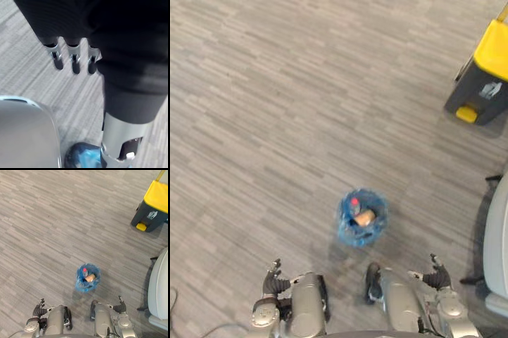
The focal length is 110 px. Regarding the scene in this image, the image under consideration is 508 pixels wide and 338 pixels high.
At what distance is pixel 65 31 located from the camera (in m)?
0.08

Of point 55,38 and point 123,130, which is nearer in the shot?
point 123,130

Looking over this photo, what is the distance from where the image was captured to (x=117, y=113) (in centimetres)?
6.9

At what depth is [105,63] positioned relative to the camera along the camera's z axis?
2.56 inches

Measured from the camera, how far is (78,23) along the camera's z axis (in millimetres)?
67

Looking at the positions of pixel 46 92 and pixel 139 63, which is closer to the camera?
pixel 139 63

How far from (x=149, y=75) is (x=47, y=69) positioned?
0.58 meters

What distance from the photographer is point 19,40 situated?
0.57m

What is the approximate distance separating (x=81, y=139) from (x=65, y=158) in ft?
0.35

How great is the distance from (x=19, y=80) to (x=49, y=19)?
1.744 ft

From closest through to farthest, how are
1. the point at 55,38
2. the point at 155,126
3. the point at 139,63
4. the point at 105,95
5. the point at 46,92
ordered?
the point at 139,63 → the point at 105,95 → the point at 55,38 → the point at 46,92 → the point at 155,126

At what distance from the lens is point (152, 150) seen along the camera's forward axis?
2.449 feet

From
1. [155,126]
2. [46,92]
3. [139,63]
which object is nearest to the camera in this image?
[139,63]

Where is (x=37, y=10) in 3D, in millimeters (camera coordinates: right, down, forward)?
(-27, -43, 68)

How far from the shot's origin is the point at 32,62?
1.862 ft

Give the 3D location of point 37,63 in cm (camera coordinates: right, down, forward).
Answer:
(-23.3, -10.4, 57.4)

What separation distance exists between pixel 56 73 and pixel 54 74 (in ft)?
0.05

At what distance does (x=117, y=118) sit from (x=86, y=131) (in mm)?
574

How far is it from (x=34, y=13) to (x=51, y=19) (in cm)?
1.0

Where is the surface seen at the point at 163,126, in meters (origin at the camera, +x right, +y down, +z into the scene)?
(0.709, 0.383, 0.858)

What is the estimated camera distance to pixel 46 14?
0.229 ft

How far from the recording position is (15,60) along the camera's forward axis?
1.778ft
